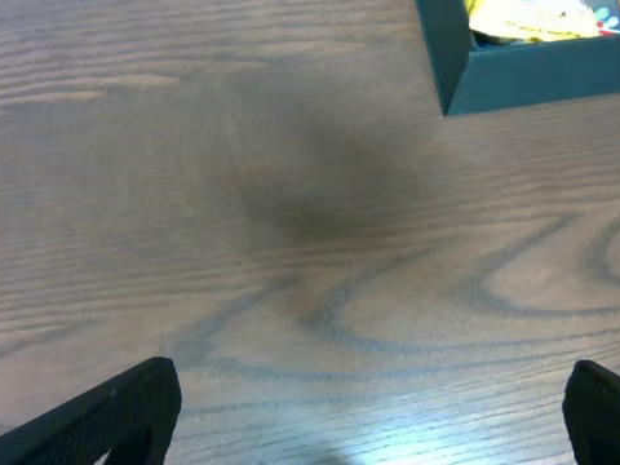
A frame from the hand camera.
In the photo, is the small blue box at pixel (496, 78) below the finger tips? no
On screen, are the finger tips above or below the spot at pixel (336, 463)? above
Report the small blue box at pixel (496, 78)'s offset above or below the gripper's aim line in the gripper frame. up: 41 millimetres
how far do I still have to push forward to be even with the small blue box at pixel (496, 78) 239 millimetres
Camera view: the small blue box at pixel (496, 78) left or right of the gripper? right
